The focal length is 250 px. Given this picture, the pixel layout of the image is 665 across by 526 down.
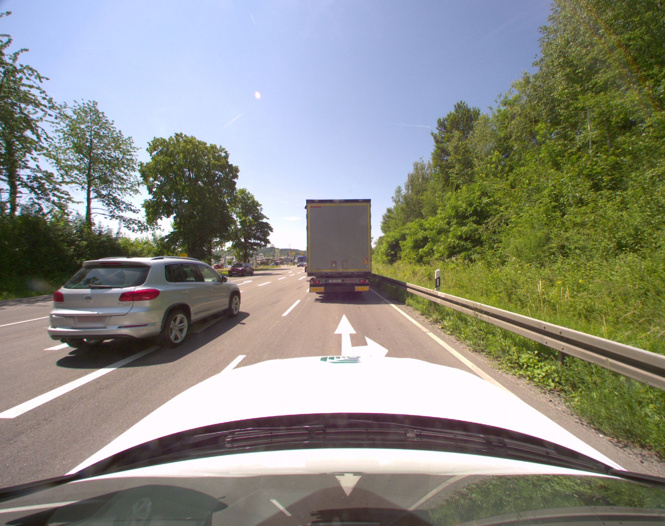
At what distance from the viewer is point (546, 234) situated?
948 centimetres

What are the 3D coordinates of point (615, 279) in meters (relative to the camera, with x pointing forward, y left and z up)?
(5.51, -6.16, -0.39)

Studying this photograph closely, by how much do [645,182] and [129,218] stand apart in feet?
117

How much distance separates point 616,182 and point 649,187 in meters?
2.12

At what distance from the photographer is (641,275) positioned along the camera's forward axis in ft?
19.5

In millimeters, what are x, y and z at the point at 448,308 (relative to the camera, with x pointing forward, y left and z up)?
(6246, -2790, -1158)

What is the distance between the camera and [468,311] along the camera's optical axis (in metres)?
4.82

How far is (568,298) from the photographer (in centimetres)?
592

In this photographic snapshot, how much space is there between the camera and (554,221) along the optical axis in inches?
366

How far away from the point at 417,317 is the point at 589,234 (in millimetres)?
6098

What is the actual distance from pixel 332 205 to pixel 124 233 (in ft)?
89.9

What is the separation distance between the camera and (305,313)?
7646 mm

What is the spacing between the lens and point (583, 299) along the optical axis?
5.75 metres

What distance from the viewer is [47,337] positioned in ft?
9.99

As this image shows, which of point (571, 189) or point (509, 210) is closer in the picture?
point (571, 189)

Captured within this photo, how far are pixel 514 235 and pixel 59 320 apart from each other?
1382 centimetres

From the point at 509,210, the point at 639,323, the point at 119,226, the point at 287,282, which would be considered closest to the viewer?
the point at 639,323

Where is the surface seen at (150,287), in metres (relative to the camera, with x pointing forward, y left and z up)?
(4.16, 3.12, -0.42)

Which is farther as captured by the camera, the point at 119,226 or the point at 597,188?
the point at 119,226

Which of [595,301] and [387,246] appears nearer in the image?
[595,301]

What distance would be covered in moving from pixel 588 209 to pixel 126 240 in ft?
129

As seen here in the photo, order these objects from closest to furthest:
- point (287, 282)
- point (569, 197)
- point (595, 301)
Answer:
point (595, 301) → point (569, 197) → point (287, 282)

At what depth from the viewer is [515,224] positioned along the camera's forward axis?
12.5 meters
